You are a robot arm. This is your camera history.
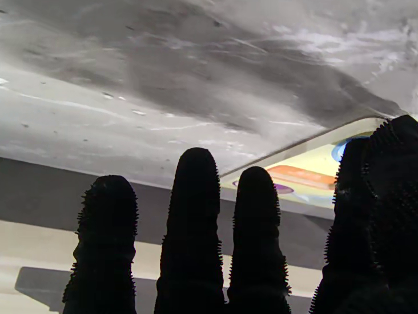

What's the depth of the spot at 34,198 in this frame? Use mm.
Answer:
340
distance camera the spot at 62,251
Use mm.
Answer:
342
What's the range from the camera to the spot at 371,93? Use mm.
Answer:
91
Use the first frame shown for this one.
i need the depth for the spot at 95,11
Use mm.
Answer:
80
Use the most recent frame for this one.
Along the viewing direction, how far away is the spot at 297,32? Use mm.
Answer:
71
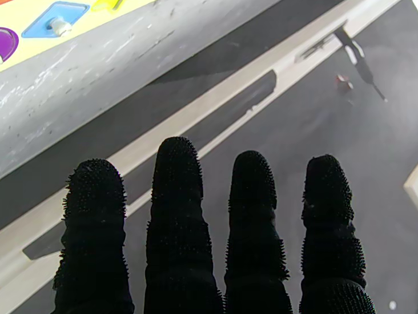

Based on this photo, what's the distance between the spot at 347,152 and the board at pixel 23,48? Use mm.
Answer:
725
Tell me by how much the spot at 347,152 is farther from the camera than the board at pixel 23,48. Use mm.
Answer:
506
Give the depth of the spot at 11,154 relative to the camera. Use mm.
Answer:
453
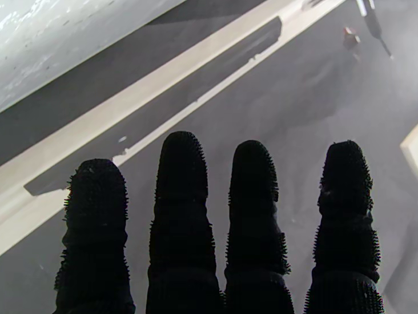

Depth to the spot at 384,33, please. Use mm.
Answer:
808
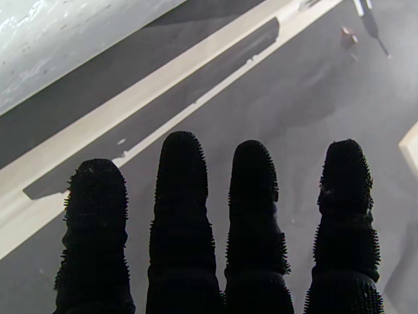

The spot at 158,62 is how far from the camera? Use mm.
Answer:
588
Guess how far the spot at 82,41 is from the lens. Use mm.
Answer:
457
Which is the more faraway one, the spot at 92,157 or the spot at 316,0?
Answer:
spot at 316,0
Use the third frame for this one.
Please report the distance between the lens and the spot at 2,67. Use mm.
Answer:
382
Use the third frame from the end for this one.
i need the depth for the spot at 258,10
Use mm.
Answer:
701
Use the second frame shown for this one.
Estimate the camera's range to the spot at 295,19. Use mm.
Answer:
786
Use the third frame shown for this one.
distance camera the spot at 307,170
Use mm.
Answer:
708
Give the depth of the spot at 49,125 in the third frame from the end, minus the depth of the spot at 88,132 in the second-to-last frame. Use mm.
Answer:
-86
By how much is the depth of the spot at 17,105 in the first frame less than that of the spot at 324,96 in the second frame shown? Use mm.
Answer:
616
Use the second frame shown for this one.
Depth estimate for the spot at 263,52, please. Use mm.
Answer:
732
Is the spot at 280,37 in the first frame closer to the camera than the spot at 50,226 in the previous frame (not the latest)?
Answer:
Yep.
